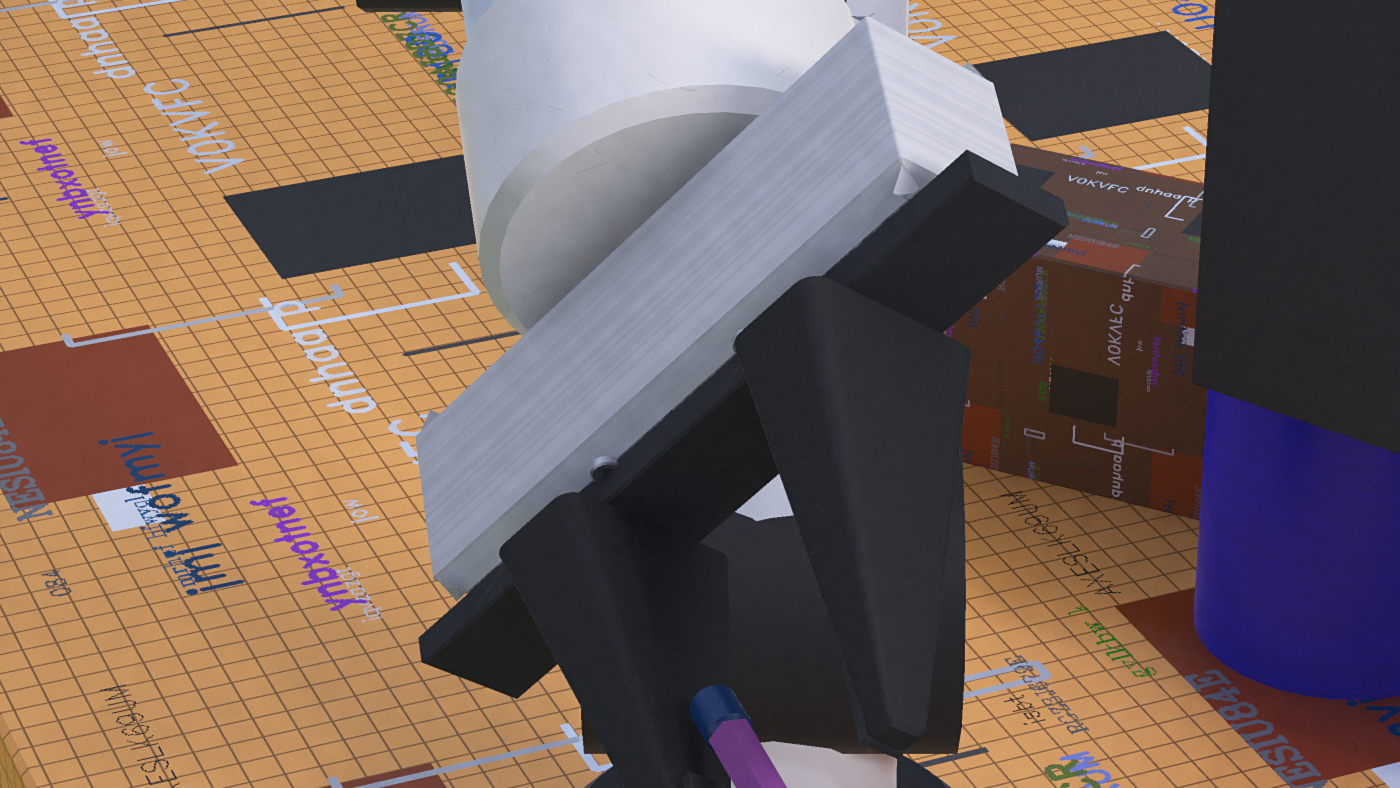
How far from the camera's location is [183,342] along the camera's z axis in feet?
4.17

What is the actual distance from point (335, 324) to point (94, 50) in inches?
9.43

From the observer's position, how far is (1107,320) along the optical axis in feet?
3.79

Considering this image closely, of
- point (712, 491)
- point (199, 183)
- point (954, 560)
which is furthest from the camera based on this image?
point (199, 183)

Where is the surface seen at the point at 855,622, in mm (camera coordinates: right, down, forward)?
(22, 32, 569)

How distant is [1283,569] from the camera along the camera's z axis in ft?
3.53

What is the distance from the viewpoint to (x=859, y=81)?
602 mm

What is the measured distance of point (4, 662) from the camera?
3.631 feet

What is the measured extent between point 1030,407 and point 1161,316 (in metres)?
0.06

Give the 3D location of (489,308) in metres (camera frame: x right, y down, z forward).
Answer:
(-0.067, -0.027, 1.291)

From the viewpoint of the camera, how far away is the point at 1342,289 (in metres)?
0.97

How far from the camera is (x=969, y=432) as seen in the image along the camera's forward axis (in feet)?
3.92

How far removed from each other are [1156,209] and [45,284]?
36.5 centimetres

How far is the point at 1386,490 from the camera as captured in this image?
105.8 centimetres

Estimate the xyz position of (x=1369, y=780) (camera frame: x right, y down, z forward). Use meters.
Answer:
(0.174, 0.100, 1.054)

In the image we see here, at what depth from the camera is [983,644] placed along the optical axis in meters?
1.11

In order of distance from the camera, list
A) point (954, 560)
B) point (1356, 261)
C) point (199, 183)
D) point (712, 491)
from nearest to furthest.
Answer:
point (712, 491) < point (954, 560) < point (1356, 261) < point (199, 183)

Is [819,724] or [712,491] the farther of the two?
[819,724]

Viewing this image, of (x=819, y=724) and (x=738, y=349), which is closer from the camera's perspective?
(x=738, y=349)

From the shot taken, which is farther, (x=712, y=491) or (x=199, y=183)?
(x=199, y=183)

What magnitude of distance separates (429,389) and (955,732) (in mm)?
364

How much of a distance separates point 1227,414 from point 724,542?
8.65 inches

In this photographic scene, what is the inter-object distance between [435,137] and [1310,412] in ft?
1.59
